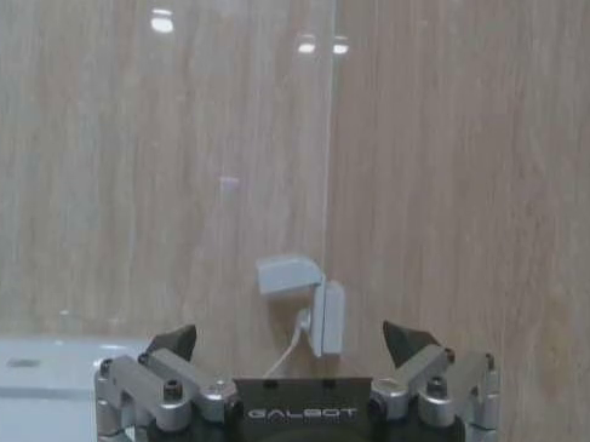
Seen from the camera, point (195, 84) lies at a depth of 28.5 inches.
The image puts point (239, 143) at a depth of 28.4 inches.
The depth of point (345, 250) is 26.0 inches.
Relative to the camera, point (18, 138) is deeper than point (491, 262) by 14.1 inches.
